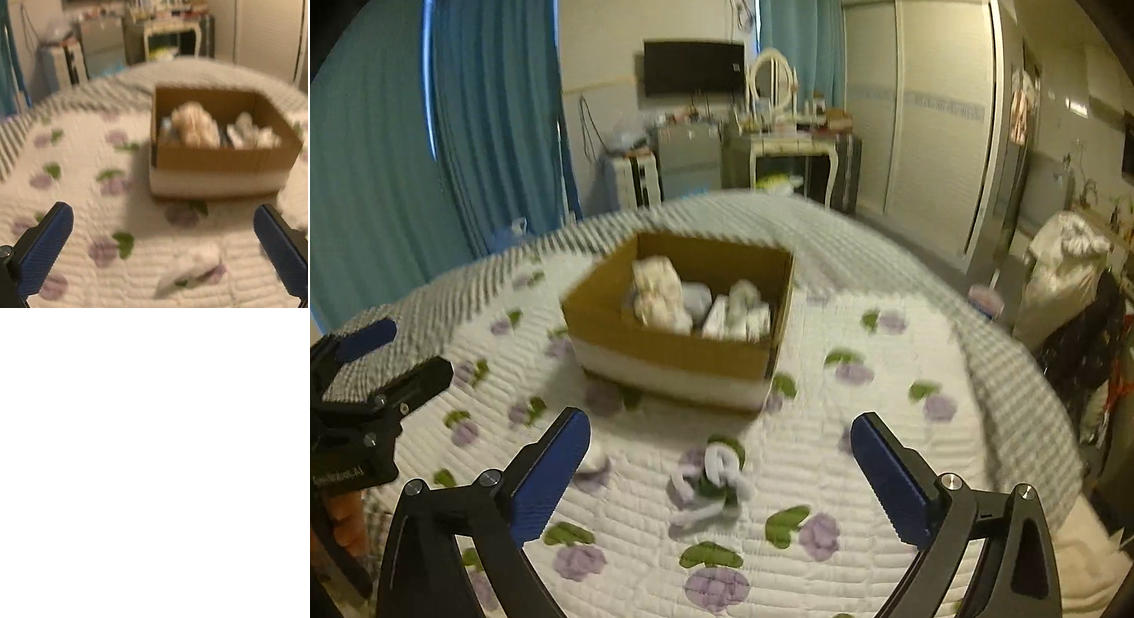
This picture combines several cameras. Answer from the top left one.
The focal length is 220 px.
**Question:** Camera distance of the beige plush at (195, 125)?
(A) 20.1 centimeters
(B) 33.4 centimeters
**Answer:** B

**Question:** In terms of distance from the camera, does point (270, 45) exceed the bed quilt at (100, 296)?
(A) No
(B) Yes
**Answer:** B

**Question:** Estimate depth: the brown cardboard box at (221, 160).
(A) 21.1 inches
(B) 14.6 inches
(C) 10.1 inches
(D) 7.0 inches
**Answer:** C

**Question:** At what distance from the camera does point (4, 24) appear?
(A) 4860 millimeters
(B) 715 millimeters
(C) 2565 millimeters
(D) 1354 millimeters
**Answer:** D

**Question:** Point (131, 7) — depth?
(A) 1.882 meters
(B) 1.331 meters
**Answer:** A

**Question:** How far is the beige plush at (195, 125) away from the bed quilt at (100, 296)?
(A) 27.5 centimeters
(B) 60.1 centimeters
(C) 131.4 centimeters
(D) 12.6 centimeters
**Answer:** A

